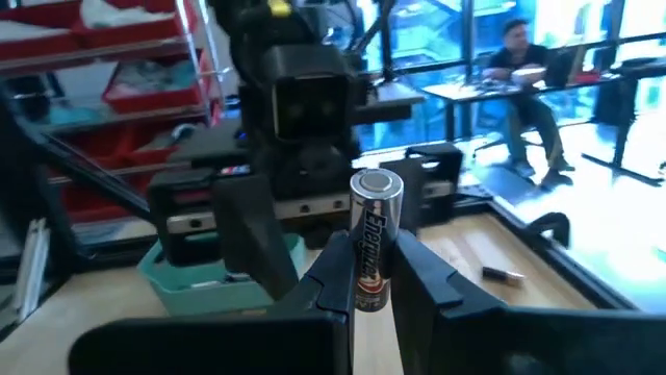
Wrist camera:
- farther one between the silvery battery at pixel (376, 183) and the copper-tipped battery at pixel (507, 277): The copper-tipped battery.
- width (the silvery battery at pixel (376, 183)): 1.2 cm.
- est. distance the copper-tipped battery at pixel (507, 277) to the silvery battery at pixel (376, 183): 39.6 cm.
